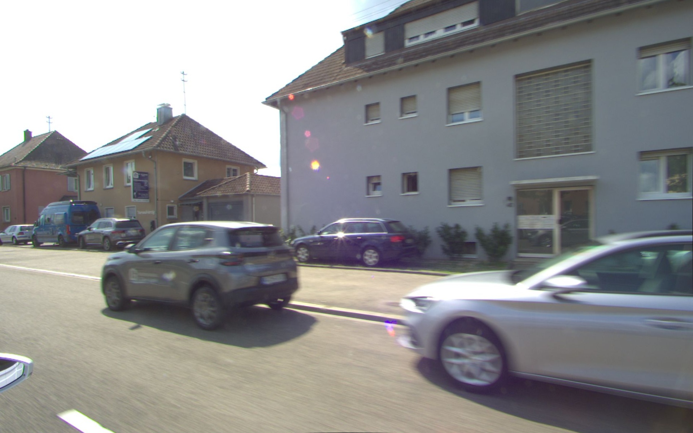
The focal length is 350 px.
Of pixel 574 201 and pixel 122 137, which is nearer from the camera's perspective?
pixel 574 201

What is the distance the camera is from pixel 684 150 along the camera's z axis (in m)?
9.42

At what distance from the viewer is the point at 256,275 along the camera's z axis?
5377mm

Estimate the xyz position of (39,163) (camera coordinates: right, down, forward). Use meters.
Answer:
(-29.46, -5.51, 33.98)

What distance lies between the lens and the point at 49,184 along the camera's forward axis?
114ft

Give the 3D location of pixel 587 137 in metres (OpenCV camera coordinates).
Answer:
(7.21, -2.47, 10.64)

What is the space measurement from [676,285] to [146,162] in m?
25.1

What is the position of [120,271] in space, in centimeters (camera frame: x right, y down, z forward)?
(-409, 84, 640)

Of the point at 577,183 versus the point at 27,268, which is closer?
the point at 577,183

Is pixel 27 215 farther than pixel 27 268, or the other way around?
pixel 27 215

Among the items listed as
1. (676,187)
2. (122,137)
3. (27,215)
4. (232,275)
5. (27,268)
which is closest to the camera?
(232,275)

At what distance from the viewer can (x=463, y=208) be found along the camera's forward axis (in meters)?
12.2

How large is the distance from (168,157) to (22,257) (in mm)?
8802

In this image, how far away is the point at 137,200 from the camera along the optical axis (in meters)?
21.4

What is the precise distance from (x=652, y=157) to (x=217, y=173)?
2354 centimetres

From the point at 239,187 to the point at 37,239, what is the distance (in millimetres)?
15824

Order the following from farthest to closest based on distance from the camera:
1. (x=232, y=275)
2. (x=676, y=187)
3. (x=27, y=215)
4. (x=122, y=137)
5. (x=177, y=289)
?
(x=27, y=215), (x=122, y=137), (x=676, y=187), (x=177, y=289), (x=232, y=275)

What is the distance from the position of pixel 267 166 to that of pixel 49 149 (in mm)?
24872

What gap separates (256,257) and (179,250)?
4.29 feet

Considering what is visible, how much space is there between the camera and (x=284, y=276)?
19.1 feet

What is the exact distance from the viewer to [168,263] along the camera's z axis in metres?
5.65

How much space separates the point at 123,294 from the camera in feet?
20.8

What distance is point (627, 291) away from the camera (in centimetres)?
390
